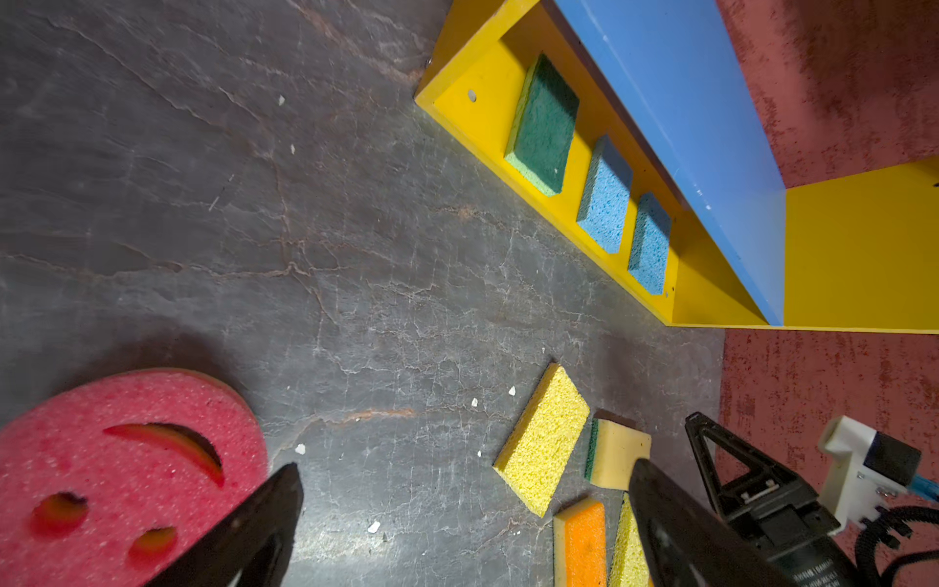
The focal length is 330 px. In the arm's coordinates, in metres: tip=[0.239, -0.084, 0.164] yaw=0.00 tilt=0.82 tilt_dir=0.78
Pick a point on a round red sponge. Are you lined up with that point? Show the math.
Round red sponge: at (135, 459)
Where the gripper would land if lowered vertically: (316, 389)
Offset right in the image ≈ -0.081 m
Offset up in the image ≈ -0.011 m
Image right, in the arm's axes = (cos(yaw), sin(yaw)) = (cos(0.00), sin(0.00)) = (1.000, 0.000)
Image up, in the arm's axes = (-sin(yaw), cos(yaw)) = (0.000, 1.000)
Move = offset right × image right + offset up × image up = -0.081 × (1.000, 0.000) + (-0.011) × (0.000, 1.000) = (-0.081, -0.011) m
Goal = tip + move = (0.239, -0.084) + (-0.081, -0.011) = (0.158, -0.095) m
Distance to move = √((-0.081)² + (-0.011)²) = 0.082 m
Lined up (within 0.02 m)? 0.082 ≥ 0.02, so no
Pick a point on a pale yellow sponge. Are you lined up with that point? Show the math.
Pale yellow sponge: at (529, 465)
Where the gripper would land if lowered vertically: (316, 389)
Offset right in the image ≈ 0.190 m
Offset up in the image ≈ -0.089 m
Image right, in the arm's axes = (cos(yaw), sin(yaw)) = (cos(0.00), sin(0.00)) = (1.000, 0.000)
Image up, in the arm's axes = (-sin(yaw), cos(yaw)) = (0.000, 1.000)
Move = offset right × image right + offset up × image up = 0.190 × (1.000, 0.000) + (-0.089) × (0.000, 1.000) = (0.190, -0.089) m
Goal = tip + move = (0.239, -0.084) + (0.190, -0.089) = (0.429, -0.173) m
Distance to move = √(0.190² + (-0.089)²) = 0.210 m
Lined up (within 0.02 m)? 0.210 ≥ 0.02, so no
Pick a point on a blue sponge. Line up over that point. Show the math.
Blue sponge: at (601, 216)
Where the gripper would land if lowered vertically: (316, 389)
Offset right in the image ≈ 0.308 m
Offset up in the image ≈ 0.156 m
Image right, in the arm's axes = (cos(yaw), sin(yaw)) = (cos(0.00), sin(0.00)) = (1.000, 0.000)
Image up, in the arm's axes = (-sin(yaw), cos(yaw)) = (0.000, 1.000)
Move = offset right × image right + offset up × image up = 0.308 × (1.000, 0.000) + 0.156 × (0.000, 1.000) = (0.308, 0.156) m
Goal = tip + move = (0.239, -0.084) + (0.308, 0.156) = (0.547, 0.072) m
Distance to move = √(0.308² + 0.156²) = 0.345 m
Lined up before the move (within 0.02 m)? 0.345 ≥ 0.02, so no
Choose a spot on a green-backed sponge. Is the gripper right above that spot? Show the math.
Green-backed sponge: at (546, 111)
Where the gripper would land if lowered vertically: (316, 389)
Offset right in the image ≈ 0.201 m
Offset up in the image ≈ 0.237 m
Image right, in the arm's axes = (cos(yaw), sin(yaw)) = (cos(0.00), sin(0.00)) = (1.000, 0.000)
Image up, in the arm's axes = (-sin(yaw), cos(yaw)) = (0.000, 1.000)
Move = offset right × image right + offset up × image up = 0.201 × (1.000, 0.000) + 0.237 × (0.000, 1.000) = (0.201, 0.237) m
Goal = tip + move = (0.239, -0.084) + (0.201, 0.237) = (0.440, 0.153) m
Distance to move = √(0.201² + 0.237²) = 0.311 m
Lined up (within 0.02 m)? 0.311 ≥ 0.02, so no
